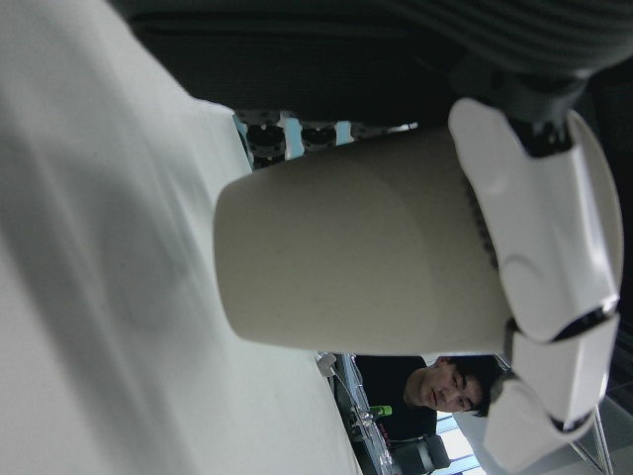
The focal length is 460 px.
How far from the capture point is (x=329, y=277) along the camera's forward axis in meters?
0.110

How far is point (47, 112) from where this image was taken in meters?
0.137

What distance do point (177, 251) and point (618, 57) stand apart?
17.8 centimetres

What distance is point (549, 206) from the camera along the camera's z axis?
0.072m

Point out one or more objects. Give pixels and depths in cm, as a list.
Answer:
- tan cup [367, 246]: 10.6 cm

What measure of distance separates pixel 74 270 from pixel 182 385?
0.063 m

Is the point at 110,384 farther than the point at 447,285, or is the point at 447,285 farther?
the point at 110,384

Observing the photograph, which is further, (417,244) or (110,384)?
(110,384)

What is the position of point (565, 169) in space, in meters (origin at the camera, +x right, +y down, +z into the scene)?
(0.038, -0.010, 0.071)

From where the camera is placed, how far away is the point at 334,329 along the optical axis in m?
0.114

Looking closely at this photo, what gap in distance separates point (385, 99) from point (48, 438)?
0.099 m

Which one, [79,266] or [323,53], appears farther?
[79,266]

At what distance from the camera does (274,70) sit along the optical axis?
8.3 cm

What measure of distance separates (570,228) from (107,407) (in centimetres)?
11.5

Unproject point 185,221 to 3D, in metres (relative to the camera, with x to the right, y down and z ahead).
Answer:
(-0.066, -0.007, 0.228)

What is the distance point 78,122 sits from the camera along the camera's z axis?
0.154 metres

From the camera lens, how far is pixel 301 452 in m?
0.305

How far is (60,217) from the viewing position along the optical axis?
126mm
